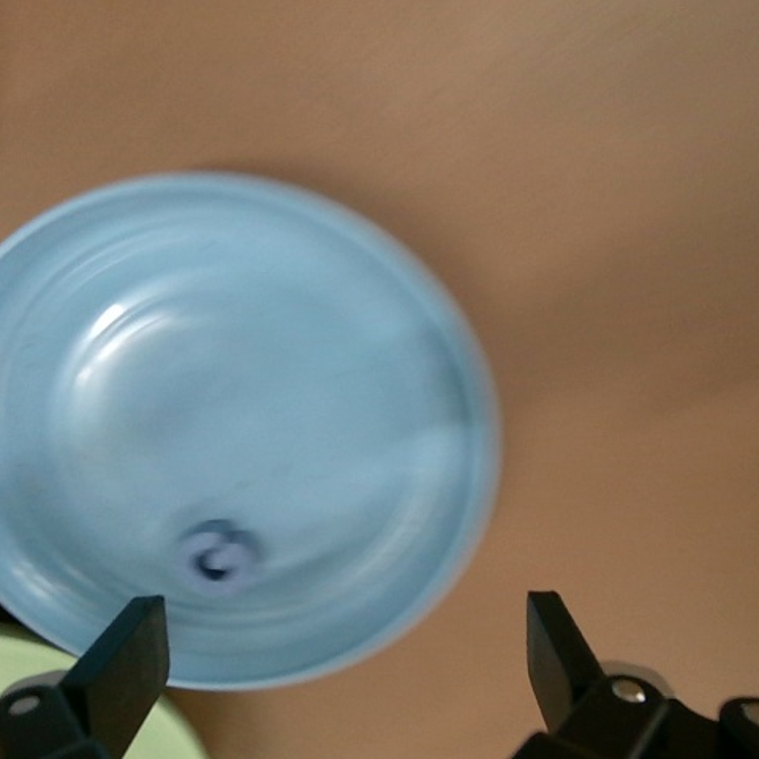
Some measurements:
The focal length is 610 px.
From the jaws, the blue plate seen at x=242, y=364 is off to the left as seen in the photo.
The move from the blue plate seen at x=242, y=364 to the small blue letter seen at x=220, y=554 in camera left/right, up/down and forward/back is 14 mm to the left, 76 mm down and 19 mm forward.
